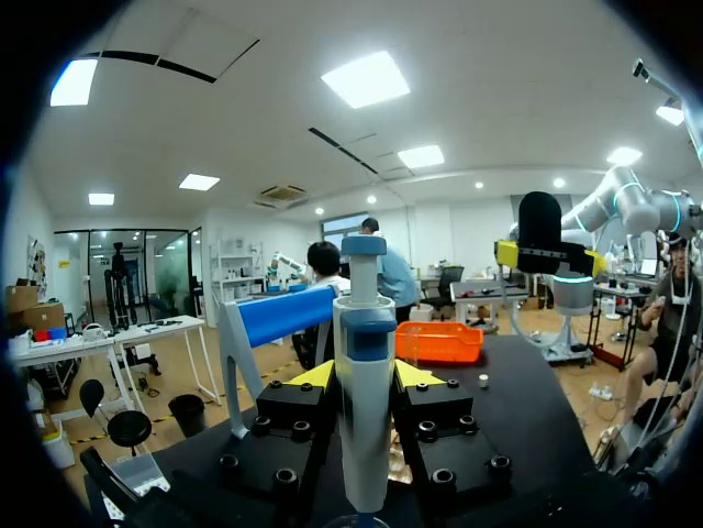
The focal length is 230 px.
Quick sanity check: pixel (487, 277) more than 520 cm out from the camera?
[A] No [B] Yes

[A] No

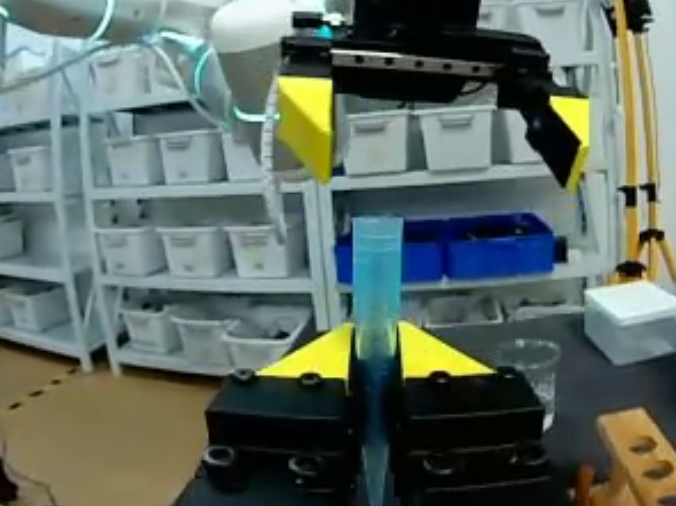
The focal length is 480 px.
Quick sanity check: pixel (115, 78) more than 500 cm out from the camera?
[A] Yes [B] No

[B] No

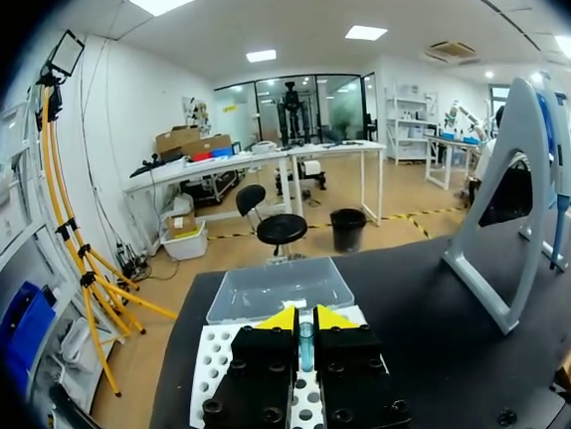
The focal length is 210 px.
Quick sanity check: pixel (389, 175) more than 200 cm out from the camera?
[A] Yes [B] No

[A] Yes

